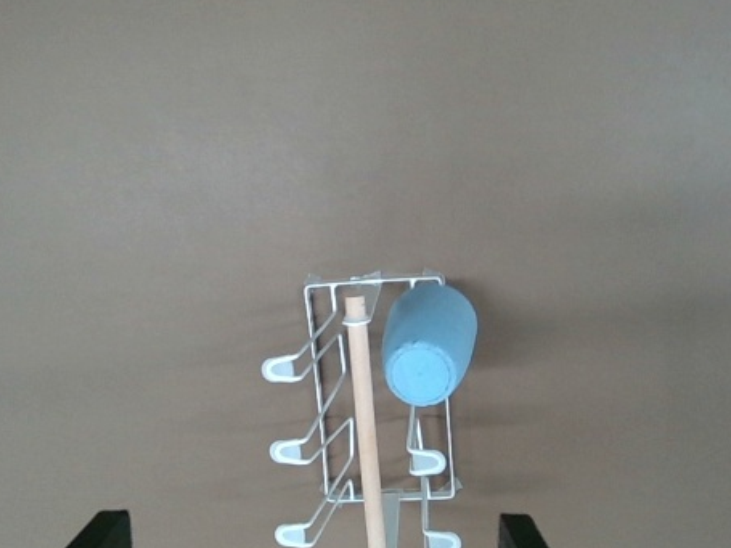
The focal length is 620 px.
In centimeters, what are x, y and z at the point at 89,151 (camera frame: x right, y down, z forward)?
(-27.4, -12.1, 61.9)

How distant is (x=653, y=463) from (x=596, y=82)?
370mm

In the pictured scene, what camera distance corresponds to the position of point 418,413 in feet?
2.04

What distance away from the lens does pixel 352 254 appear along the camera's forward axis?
61.0 centimetres

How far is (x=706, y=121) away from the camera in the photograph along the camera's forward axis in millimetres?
567

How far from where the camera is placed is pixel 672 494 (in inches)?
24.12

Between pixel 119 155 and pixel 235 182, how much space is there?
120 mm

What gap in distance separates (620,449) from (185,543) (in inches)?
18.67

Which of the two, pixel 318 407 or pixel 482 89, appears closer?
pixel 482 89

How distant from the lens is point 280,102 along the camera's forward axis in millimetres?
597

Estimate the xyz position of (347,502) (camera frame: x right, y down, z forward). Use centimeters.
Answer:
(-1.9, 24.1, 64.4)

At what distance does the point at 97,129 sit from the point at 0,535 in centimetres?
47.6

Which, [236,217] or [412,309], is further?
[236,217]

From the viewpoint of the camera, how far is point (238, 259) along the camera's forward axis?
62.1cm

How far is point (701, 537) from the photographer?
61.6cm

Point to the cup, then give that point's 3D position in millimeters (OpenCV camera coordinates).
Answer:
(429, 346), at (46, 52, 448)

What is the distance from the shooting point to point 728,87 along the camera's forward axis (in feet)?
1.84

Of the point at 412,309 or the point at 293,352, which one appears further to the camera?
the point at 293,352
